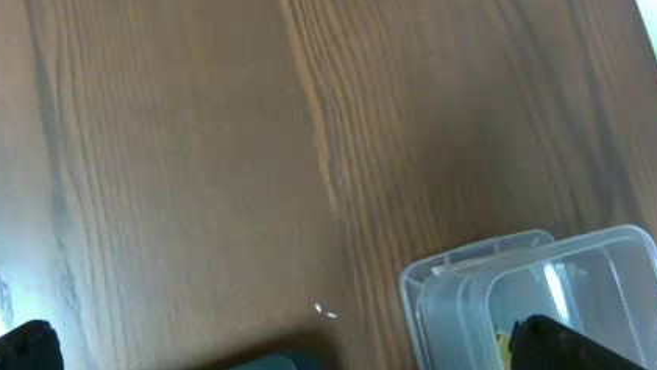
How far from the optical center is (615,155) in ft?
1.567

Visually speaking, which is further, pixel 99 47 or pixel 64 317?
pixel 99 47

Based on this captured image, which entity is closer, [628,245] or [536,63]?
[628,245]

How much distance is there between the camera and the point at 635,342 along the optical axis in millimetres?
361

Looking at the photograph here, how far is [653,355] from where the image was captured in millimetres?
354

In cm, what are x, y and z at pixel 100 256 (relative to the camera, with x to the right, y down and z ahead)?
(-15.9, 5.0, 34.3)

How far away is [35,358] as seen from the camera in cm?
8.3

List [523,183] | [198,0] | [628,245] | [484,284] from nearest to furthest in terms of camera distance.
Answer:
[484,284] → [628,245] → [198,0] → [523,183]

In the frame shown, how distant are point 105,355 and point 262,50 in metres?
0.252

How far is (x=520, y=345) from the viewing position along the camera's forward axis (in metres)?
0.099

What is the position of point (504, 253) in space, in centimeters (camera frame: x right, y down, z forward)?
(14.0, 5.5, 42.2)

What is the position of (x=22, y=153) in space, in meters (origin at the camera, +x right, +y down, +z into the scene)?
(-0.216, -0.022, 0.338)

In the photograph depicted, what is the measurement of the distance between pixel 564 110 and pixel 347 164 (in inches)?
8.37

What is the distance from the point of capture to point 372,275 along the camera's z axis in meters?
0.396

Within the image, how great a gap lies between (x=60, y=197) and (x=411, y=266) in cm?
26.5

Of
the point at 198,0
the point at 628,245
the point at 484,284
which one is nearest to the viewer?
the point at 484,284

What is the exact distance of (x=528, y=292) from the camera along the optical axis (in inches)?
16.68

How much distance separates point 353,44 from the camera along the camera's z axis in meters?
0.422

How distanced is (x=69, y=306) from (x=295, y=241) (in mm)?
165

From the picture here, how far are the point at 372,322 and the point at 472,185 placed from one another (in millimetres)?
141

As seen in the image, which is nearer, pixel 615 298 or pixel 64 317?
pixel 64 317

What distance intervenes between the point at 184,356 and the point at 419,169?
229mm

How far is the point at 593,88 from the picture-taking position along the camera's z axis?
0.483 metres
